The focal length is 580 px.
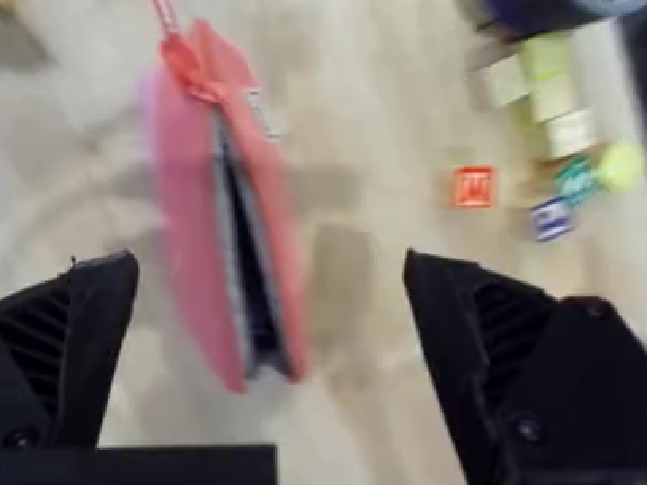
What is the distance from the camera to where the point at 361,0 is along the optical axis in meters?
0.41

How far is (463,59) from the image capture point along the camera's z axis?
0.44 metres

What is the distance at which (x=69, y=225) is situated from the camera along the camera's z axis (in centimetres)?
37.9

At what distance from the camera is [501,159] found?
0.47 m

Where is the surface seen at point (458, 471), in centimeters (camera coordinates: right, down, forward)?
(11.1, 19.1, 50.2)

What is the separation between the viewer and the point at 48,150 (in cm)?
36.8

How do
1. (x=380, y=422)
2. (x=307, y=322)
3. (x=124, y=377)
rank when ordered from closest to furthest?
(x=124, y=377) → (x=307, y=322) → (x=380, y=422)

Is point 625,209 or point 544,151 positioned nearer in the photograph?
point 544,151

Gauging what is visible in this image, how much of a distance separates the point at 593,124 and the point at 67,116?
15.79 inches

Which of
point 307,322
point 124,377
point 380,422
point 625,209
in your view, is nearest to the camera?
point 124,377

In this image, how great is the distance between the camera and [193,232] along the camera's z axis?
362 millimetres

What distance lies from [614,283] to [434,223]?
17.6 centimetres

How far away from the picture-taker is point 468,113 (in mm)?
452

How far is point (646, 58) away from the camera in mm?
1499

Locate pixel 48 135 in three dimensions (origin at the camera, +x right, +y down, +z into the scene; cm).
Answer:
(-18.2, -7.0, 36.7)

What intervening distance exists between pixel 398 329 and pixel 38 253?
271 mm

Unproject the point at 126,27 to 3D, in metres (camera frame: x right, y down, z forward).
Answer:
(-0.131, -0.142, 0.372)

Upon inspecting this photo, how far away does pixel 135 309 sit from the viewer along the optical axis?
40.1cm

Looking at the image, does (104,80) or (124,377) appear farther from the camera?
(124,377)

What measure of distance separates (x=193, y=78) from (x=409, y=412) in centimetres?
32.0

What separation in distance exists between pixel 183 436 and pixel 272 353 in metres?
0.11

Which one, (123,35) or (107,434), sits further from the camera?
(107,434)

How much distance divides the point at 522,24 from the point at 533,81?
0.142 ft
